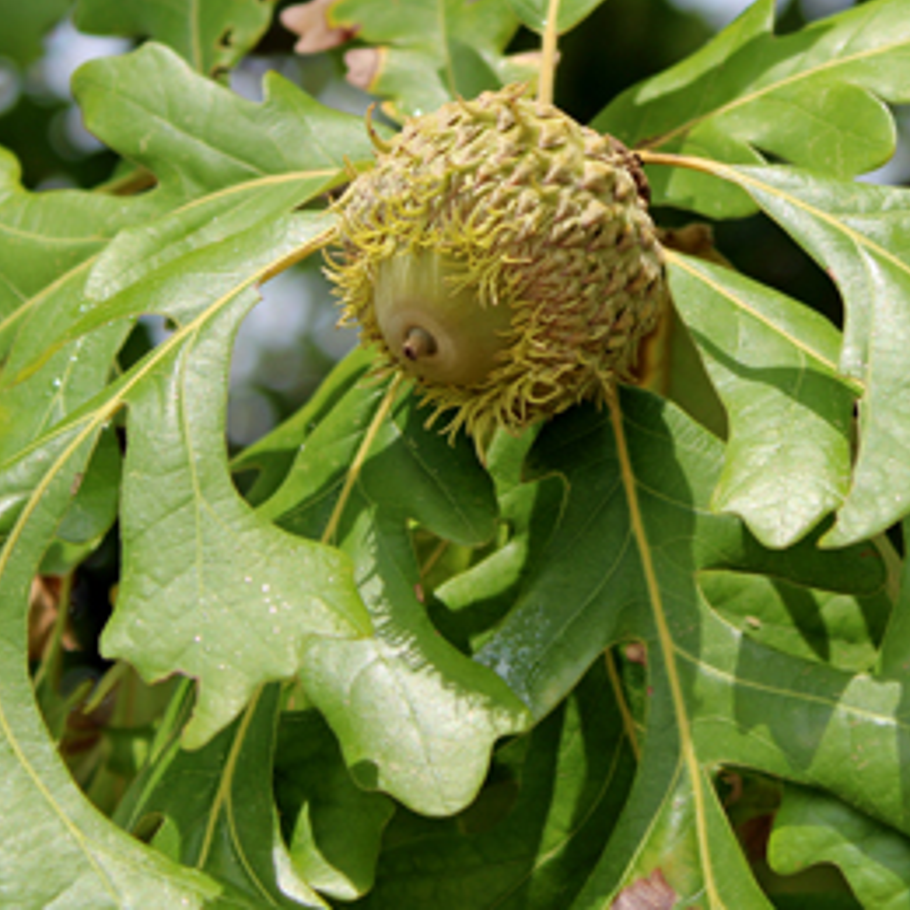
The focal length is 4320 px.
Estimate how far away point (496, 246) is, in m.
0.521
